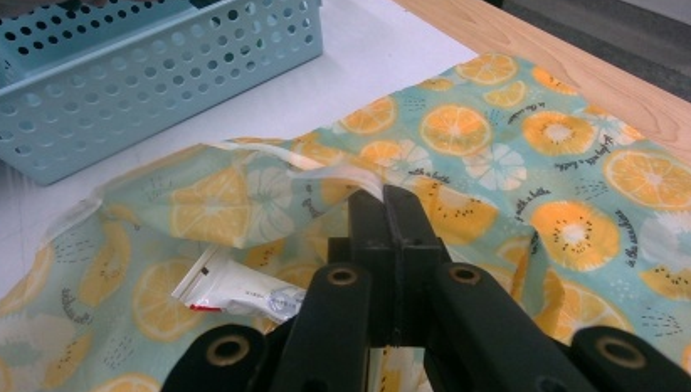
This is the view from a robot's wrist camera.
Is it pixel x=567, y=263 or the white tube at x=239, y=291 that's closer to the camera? the white tube at x=239, y=291
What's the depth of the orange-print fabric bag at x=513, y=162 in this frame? 9.8 in
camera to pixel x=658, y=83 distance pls 45.3 in
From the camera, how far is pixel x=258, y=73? 12.8 in
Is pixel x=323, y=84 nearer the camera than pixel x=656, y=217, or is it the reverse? pixel x=656, y=217
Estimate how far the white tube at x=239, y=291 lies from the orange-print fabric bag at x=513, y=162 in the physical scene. 7.6 in
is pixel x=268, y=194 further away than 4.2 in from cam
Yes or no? yes
